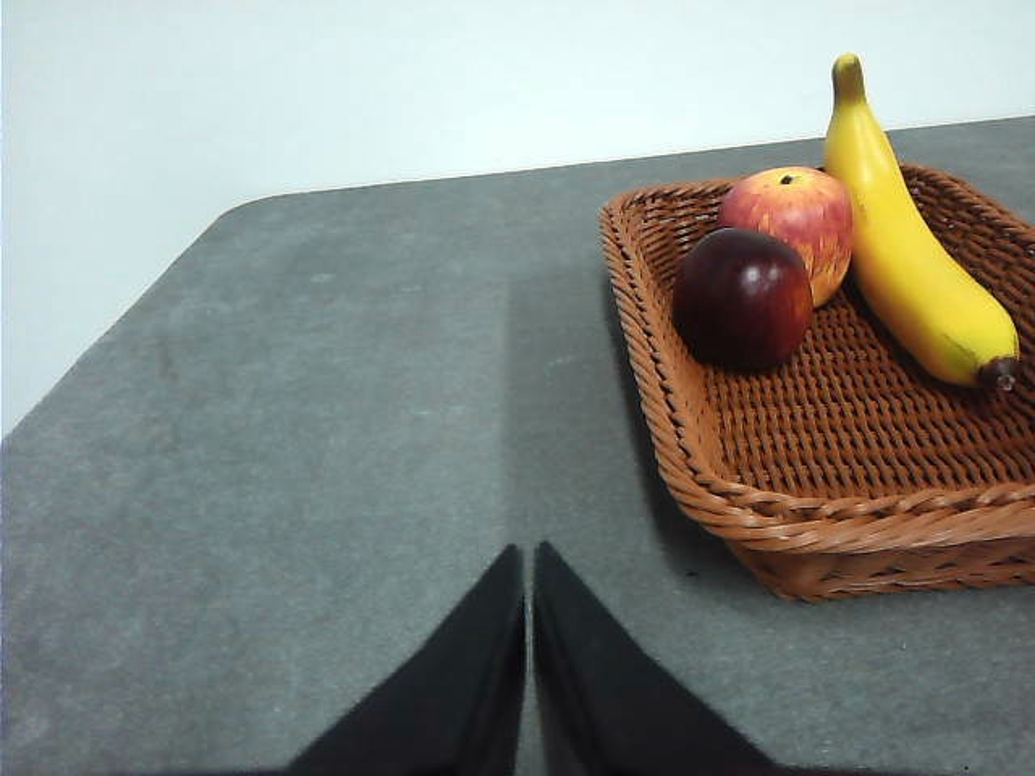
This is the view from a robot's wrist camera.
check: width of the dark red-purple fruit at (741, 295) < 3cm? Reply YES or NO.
NO

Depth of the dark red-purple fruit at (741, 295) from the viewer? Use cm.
32.6cm

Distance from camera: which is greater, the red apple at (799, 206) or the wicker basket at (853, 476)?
The red apple

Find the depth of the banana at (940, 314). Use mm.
318mm

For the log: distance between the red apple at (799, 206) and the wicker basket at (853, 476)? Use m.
0.142m

